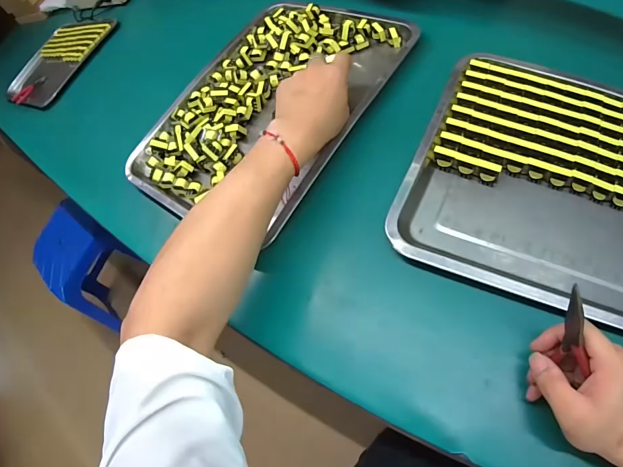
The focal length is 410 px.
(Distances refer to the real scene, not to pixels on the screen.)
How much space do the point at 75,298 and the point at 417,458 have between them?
3.231 feet

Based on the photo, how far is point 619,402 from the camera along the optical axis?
22.2 cm

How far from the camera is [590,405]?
0.752 ft

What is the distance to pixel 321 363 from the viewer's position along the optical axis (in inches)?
14.53

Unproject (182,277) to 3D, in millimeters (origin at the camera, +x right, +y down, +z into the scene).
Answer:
(-99, 34, 308)

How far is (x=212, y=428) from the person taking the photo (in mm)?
243

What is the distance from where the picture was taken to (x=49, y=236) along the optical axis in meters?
1.11

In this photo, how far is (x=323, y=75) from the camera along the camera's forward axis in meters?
0.42

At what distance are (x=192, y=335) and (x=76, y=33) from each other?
99.4cm

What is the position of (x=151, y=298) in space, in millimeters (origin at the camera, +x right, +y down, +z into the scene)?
(-124, 51, 301)

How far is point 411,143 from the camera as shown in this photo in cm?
46.3

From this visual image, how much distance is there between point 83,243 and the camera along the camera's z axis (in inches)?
40.62

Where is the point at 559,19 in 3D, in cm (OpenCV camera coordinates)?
(40.3, -35.0, 52.1)

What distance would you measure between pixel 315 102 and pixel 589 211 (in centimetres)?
30.9

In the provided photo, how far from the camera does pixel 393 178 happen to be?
43.9cm
